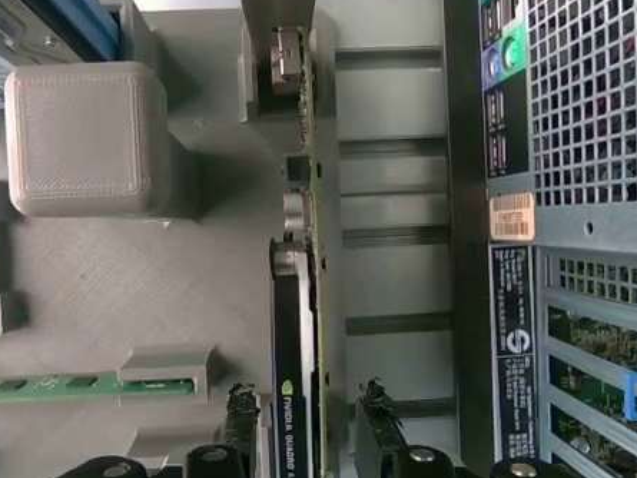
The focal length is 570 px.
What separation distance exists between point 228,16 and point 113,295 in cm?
13.2

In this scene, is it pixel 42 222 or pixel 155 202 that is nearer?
pixel 155 202

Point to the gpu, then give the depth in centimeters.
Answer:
[292,349], 17.3 centimeters

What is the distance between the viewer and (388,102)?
25.5cm

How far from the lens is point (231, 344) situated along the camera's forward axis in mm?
246

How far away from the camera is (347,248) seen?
25.5 cm

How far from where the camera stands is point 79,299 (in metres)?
0.238

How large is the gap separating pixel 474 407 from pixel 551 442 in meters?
0.033

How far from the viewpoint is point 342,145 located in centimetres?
25.4

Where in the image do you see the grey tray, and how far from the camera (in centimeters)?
(155,299), 24.2 centimeters

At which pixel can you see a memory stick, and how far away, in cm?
(10, 391), 21.5 cm

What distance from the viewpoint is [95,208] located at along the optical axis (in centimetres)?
10.5

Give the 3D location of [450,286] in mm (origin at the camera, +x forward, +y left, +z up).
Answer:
(256, -59, -21)

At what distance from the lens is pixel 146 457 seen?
22.3cm

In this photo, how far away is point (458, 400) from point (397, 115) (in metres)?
0.129

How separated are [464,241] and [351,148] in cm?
6.4

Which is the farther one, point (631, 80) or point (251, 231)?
point (251, 231)

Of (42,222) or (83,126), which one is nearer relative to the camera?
(83,126)

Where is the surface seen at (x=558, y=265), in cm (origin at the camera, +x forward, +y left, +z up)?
(22.8, -9.5, -1.0)

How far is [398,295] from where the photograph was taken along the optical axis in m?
0.258
